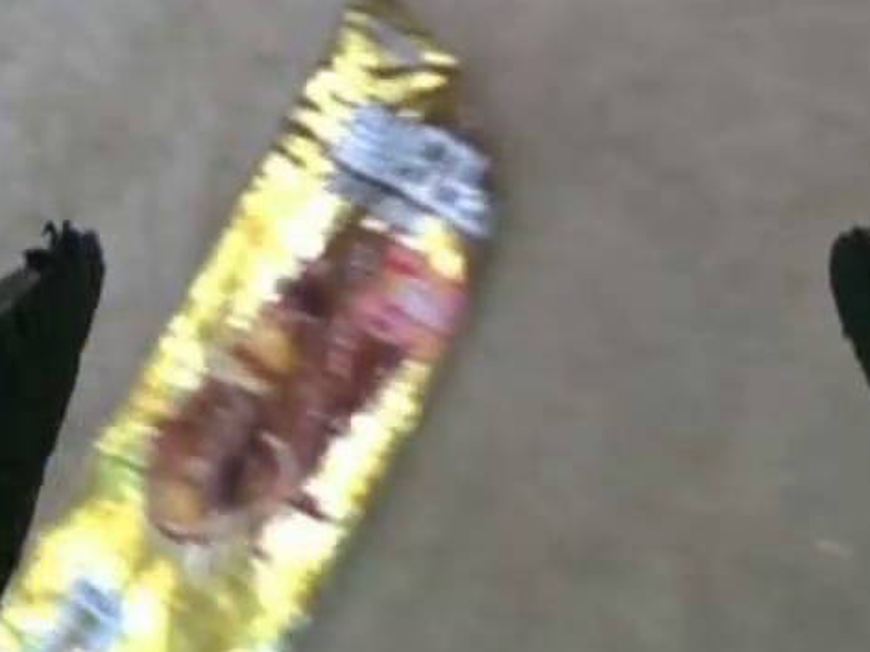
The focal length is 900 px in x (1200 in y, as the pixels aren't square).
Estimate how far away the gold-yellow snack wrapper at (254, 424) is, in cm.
26.4
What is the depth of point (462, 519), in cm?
25.2
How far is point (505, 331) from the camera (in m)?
0.256
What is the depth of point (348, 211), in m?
0.259
